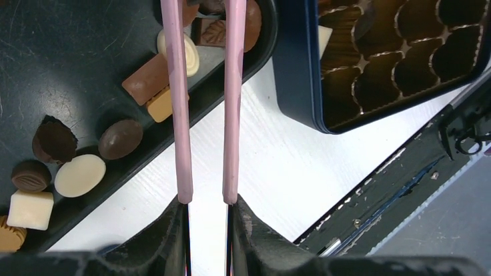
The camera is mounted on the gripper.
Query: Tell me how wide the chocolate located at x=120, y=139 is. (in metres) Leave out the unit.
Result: 0.023
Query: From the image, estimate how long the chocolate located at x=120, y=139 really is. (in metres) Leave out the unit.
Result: 0.037
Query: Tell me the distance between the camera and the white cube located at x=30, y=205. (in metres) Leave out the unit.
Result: 0.209
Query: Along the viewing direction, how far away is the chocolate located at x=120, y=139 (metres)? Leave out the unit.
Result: 0.212
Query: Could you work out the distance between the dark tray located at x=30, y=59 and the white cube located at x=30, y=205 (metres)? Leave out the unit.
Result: 0.102
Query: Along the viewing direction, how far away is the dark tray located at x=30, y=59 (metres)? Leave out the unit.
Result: 0.190
